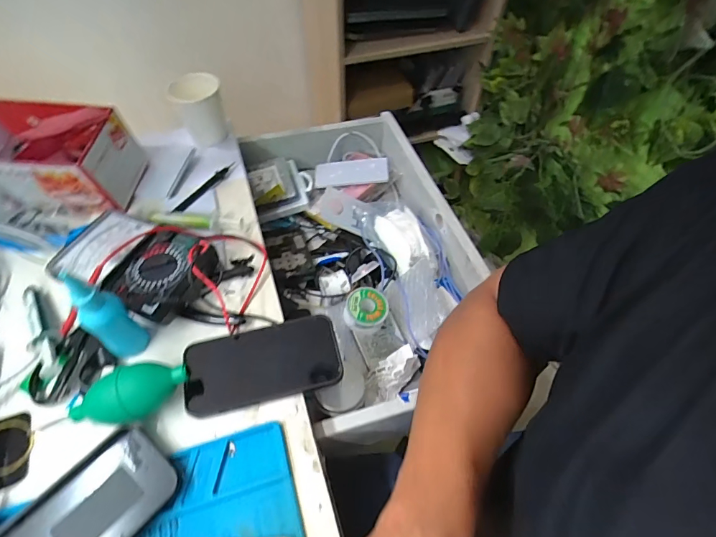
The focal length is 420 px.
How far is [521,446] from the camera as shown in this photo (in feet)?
1.036

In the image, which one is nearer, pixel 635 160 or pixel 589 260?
pixel 589 260

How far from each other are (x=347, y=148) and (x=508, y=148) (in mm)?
494

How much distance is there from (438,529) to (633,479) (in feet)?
0.392

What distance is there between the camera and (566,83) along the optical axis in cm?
87.2

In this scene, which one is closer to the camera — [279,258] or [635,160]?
[279,258]

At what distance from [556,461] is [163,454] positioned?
1.031ft

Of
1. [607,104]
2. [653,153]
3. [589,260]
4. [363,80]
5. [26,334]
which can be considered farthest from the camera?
[363,80]

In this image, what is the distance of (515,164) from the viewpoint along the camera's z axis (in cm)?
96.3

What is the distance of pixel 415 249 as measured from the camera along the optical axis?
580mm

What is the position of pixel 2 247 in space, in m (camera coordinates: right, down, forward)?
(-0.434, -0.026, 0.510)

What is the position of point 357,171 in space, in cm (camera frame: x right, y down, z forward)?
(-0.1, -16.0, 68.5)

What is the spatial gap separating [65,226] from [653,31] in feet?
2.739

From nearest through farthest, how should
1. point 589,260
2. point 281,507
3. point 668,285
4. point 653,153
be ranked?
point 668,285 → point 589,260 → point 281,507 → point 653,153

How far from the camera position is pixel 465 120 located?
1115mm

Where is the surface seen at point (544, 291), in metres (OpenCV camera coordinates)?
(0.153, 0.019, 0.343)

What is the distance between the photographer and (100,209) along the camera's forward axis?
1.741ft

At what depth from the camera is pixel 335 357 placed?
40.9 cm

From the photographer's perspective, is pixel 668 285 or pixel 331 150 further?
pixel 331 150

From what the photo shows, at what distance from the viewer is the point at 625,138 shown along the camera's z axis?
758 mm

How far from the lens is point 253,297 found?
1.525 ft

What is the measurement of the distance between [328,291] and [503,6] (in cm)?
78.4

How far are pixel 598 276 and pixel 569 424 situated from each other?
0.336ft
